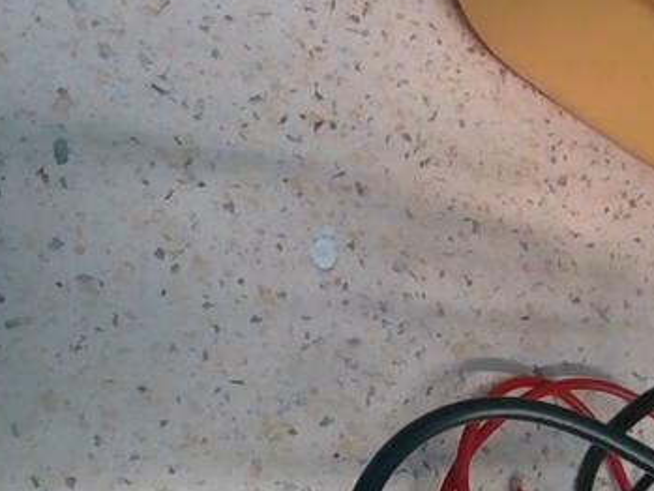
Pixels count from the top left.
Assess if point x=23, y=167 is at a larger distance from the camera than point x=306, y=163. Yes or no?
No.
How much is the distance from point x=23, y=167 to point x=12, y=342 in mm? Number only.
36
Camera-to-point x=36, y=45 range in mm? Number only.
159
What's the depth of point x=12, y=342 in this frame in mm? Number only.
145
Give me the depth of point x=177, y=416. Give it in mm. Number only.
157
